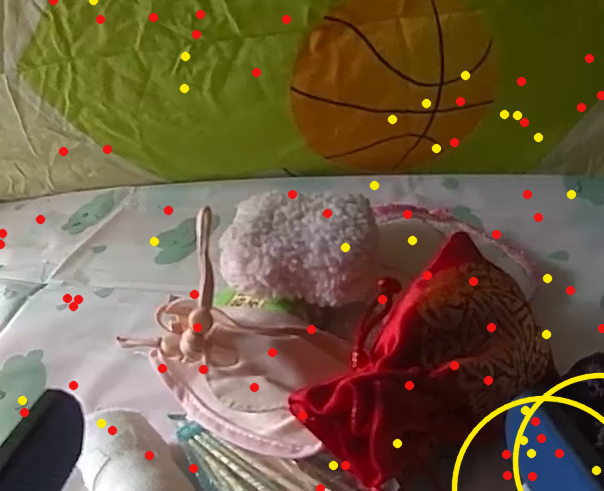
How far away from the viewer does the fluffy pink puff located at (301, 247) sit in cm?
20.9

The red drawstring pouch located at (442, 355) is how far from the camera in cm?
16.6

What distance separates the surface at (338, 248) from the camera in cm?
20.7

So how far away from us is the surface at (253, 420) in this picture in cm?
16.4

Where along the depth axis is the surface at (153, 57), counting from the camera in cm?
34.6

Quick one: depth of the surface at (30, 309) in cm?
30.3

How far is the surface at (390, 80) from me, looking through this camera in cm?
33.2

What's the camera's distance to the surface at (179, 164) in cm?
41.5

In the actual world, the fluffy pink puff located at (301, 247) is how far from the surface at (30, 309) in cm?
20.7

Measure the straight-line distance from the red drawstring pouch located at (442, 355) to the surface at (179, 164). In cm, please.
30.9

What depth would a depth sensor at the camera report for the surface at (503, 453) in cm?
17.7

